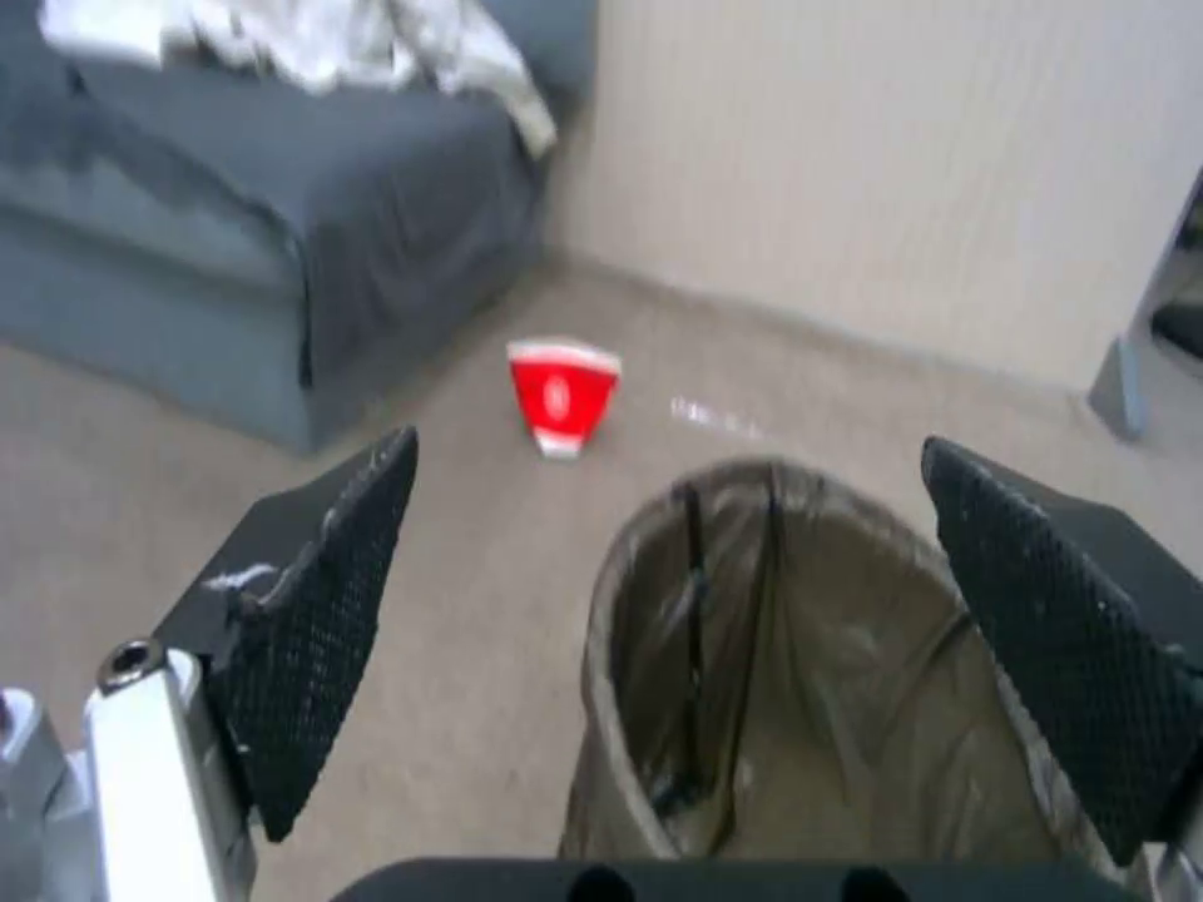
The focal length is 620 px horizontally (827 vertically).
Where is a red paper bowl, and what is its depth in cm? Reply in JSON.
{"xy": [565, 380], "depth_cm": 83.9}
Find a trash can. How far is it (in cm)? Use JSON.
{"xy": [796, 699], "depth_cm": 43.4}
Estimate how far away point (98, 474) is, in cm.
70.3
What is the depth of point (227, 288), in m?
0.701
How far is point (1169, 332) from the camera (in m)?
1.539
